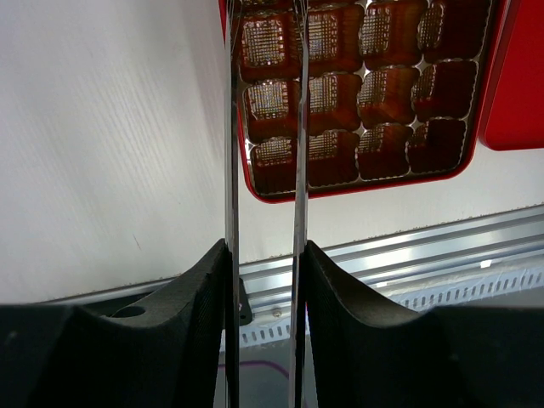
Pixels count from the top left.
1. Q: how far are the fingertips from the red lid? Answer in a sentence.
The red lid is 30.5 centimeters away.
